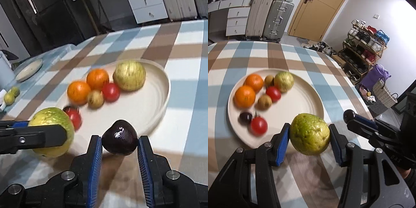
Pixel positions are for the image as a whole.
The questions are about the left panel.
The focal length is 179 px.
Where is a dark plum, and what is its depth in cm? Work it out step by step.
Location: (119, 137)
Endpoints: (109, 152), (133, 127)
Span in the image = √((133 − 109)² + (152 − 127)²) = 35 px
Real span ≈ 2.4 cm
Distance = focal length × real span ÷ span in the image = 179 × 2.4 ÷ 35 = 12.3 cm
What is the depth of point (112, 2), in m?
2.157
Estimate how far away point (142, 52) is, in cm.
39.7
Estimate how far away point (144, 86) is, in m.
0.286
